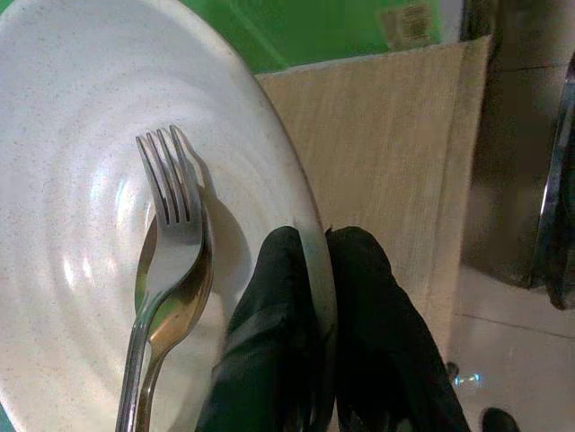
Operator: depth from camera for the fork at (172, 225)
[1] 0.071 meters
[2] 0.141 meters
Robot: [2]
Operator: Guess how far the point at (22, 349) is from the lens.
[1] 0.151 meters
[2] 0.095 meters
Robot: [1]
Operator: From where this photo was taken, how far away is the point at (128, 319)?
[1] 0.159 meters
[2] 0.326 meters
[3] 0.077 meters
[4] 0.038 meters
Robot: [1]
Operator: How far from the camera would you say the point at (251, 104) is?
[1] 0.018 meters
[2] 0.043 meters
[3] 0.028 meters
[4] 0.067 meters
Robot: [4]
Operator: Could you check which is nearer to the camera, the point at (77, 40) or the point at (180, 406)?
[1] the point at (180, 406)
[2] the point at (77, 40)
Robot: [2]
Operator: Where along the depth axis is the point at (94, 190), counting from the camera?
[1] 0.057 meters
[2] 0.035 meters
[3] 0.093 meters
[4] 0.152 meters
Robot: [4]
